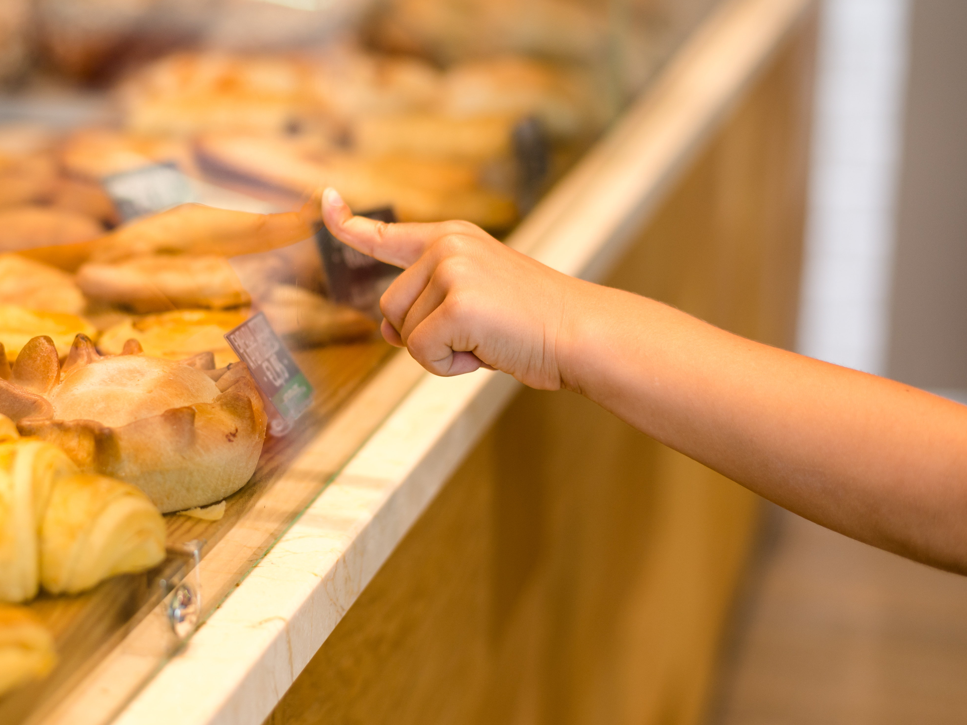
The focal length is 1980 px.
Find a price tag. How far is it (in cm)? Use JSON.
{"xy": [273, 370], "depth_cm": 90.7}
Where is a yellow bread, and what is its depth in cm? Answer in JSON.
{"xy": [138, 417], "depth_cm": 81.8}
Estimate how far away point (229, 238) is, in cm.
97.7
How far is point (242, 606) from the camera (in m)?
0.82
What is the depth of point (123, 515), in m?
0.77
